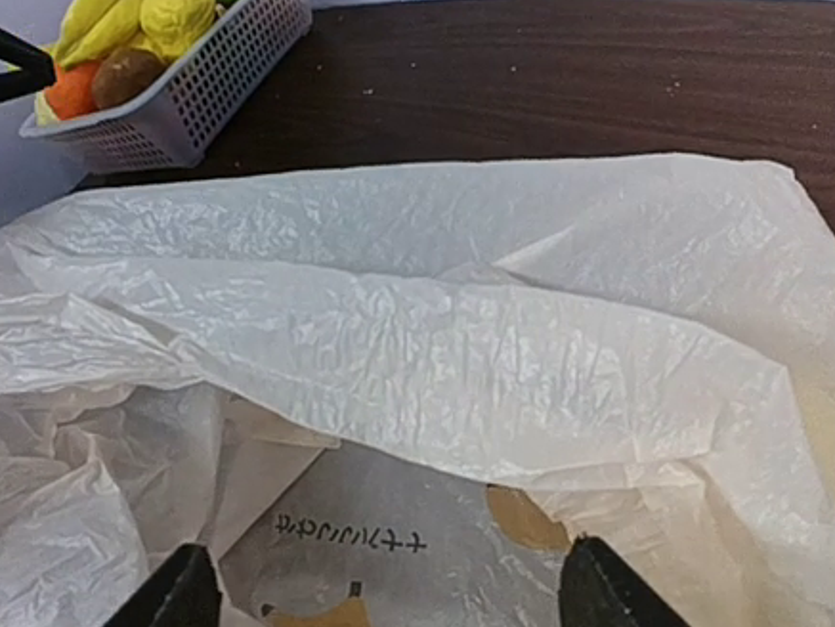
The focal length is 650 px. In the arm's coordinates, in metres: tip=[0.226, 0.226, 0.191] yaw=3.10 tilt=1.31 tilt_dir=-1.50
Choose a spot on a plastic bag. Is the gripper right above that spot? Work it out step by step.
Plastic bag: at (644, 345)
Where the gripper would land: below the image
Offset right in the image ≈ 0.050 m
Offset up in the image ≈ 0.047 m
Image right, in the arm's axes = (cos(yaw), sin(yaw)) = (cos(3.10), sin(3.10)) = (-0.999, 0.042)
Image up, in the arm's axes = (-sin(yaw), cos(yaw)) = (-0.042, -0.999)
Move = offset right · image right + offset up · image up = 0.050 · (-0.999, 0.042) + 0.047 · (-0.042, -0.999) = (-0.052, -0.045) m
Target = tip + move = (0.226, 0.226) + (-0.052, -0.045) = (0.174, 0.181) m
Distance to move = √((-0.052)² + (-0.045)²) = 0.069 m
Lined up (within 0.02 m)? 0.069 ≥ 0.02, so no
